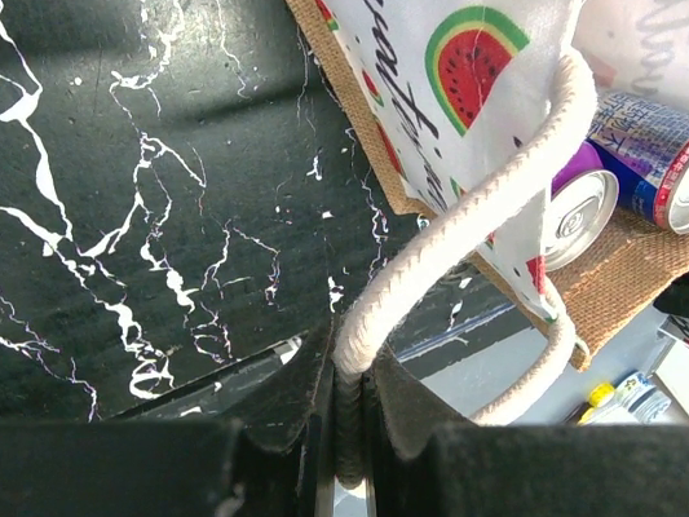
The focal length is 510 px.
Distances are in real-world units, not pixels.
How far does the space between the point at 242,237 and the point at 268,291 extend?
49 mm

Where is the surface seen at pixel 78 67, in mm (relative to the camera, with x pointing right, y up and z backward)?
(-105, 75, -201)

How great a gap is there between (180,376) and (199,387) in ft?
0.075

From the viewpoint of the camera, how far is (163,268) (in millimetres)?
277

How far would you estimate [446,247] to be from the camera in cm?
9.8

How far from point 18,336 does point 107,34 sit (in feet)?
0.523

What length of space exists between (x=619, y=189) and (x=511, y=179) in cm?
17.2

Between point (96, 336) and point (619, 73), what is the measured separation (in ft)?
1.035

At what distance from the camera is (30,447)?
3.4cm

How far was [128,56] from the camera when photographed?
207 millimetres

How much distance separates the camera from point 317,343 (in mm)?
119

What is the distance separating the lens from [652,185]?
0.725 feet

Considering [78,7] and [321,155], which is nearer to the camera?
[78,7]

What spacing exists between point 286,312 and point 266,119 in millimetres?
140

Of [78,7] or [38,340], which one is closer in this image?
[78,7]

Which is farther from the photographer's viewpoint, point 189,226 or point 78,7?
point 189,226

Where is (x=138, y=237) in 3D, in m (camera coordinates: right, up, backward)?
(-0.104, 0.011, -0.259)

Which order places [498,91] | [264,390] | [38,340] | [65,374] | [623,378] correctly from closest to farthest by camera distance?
[264,390], [498,91], [38,340], [65,374], [623,378]

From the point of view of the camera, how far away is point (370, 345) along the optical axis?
0.101 metres

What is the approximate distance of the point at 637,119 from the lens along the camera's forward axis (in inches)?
9.15

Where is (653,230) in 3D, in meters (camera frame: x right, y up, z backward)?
(0.153, 0.014, -0.245)

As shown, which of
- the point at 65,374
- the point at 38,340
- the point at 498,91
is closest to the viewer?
the point at 498,91

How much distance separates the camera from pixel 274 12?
224 millimetres
